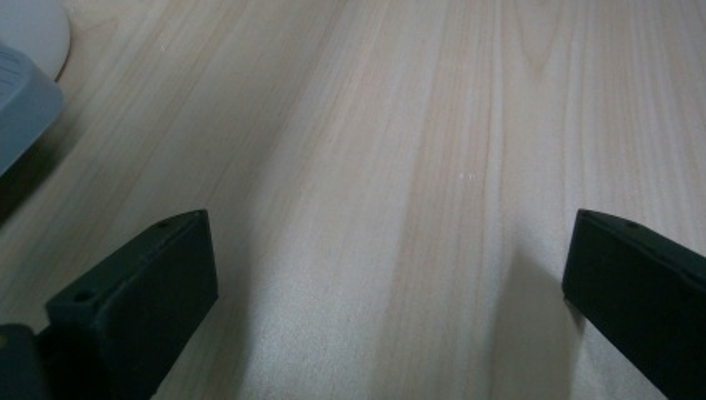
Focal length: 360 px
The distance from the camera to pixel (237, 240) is 10.2cm.
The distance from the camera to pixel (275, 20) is 14.4cm.
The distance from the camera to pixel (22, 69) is 8.7cm.
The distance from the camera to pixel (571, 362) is 8.8cm.
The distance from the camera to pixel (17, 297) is 9.4cm.
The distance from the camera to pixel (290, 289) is 9.6cm.
